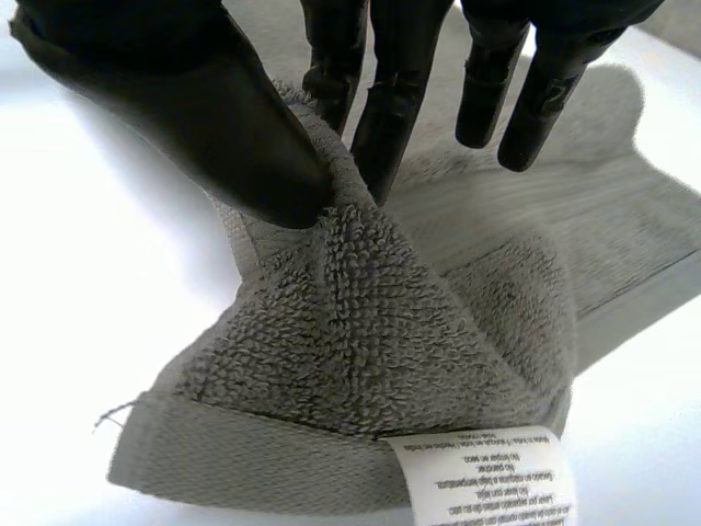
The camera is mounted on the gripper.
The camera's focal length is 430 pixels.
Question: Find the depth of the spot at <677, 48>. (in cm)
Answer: 58.0

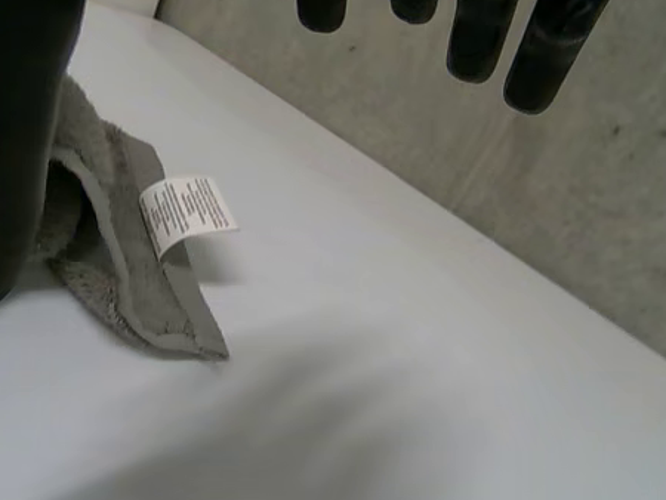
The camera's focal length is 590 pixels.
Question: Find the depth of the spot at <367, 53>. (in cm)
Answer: 68.8

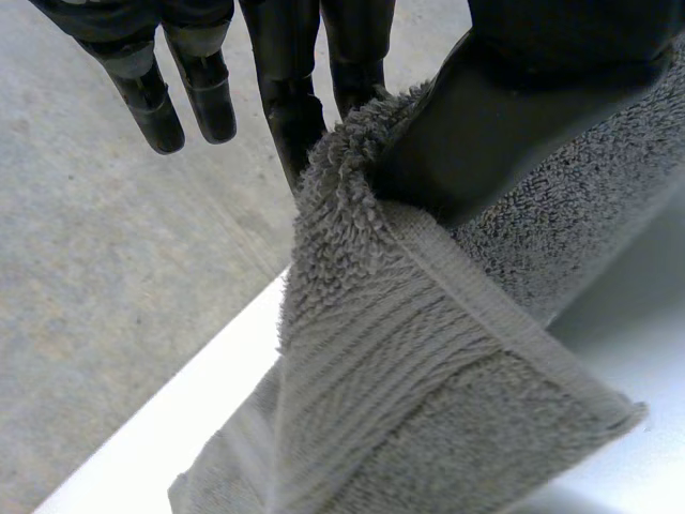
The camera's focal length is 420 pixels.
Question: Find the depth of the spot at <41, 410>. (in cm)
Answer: 57.1

